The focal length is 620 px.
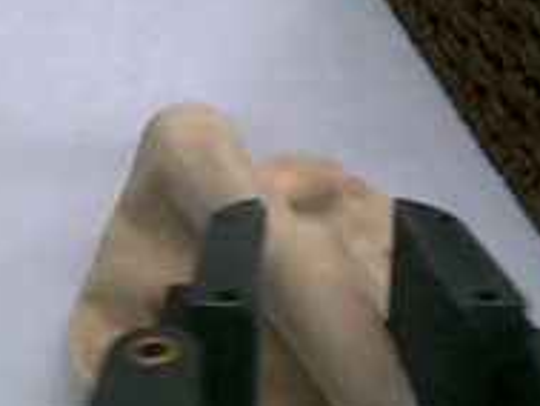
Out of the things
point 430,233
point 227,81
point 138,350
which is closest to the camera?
point 138,350

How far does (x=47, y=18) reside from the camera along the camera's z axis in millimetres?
231

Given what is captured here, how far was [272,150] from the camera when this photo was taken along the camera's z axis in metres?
0.201

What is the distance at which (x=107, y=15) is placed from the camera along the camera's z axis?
0.235 m

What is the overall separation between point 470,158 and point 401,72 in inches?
1.75

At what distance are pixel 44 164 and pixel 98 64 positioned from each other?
0.048 m

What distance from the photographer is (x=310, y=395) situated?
0.127 metres

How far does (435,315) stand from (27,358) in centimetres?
10.9

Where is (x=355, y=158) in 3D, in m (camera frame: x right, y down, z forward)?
(0.028, -0.014, 0.203)

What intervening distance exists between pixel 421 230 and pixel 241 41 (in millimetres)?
156

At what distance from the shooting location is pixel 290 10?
0.248 meters

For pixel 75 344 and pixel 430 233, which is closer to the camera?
pixel 430 233

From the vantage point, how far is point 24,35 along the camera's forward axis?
0.224 m

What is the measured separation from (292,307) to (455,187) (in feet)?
0.340

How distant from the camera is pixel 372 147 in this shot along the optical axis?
0.207 m

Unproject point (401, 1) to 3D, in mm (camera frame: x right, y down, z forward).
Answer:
(51, -79, 245)

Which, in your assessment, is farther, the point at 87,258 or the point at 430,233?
the point at 87,258

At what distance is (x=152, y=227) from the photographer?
0.484ft

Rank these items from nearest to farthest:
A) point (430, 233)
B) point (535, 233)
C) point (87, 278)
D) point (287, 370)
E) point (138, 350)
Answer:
point (138, 350) < point (430, 233) < point (287, 370) < point (87, 278) < point (535, 233)

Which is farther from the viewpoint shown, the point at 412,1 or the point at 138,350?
the point at 412,1

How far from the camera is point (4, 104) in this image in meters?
0.203

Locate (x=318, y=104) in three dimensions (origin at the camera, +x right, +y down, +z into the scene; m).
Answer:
(0.017, -0.034, 0.217)

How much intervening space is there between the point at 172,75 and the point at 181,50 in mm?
14
